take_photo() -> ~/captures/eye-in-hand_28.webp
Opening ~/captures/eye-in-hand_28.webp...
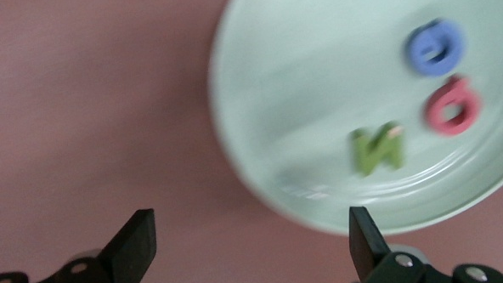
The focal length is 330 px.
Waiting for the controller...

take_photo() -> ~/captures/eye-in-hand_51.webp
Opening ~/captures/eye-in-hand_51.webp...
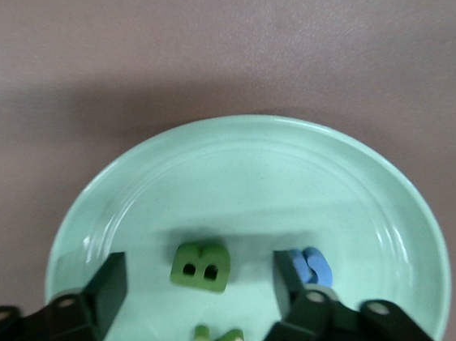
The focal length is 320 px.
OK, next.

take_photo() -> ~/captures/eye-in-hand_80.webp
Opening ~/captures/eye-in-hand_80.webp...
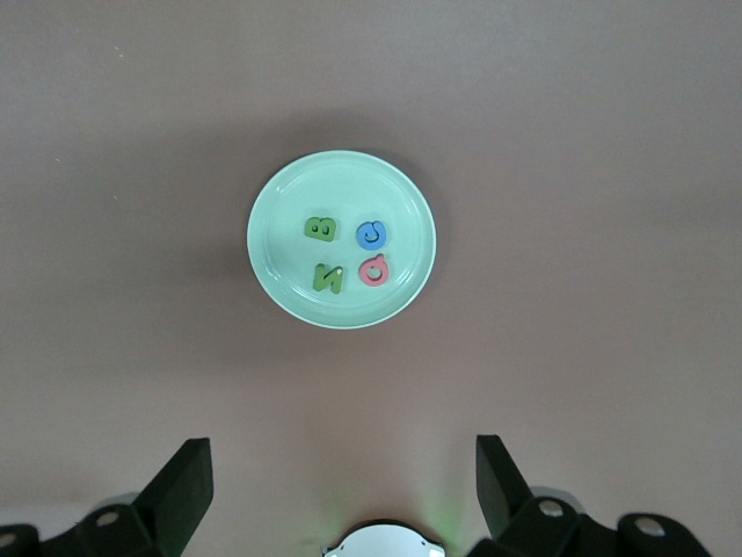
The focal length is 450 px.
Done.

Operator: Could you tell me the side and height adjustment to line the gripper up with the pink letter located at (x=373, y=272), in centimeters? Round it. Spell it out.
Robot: one centimetre to the right, three centimetres up
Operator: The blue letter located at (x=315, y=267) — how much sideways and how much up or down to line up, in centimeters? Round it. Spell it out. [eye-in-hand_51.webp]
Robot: six centimetres to the right, zero centimetres down
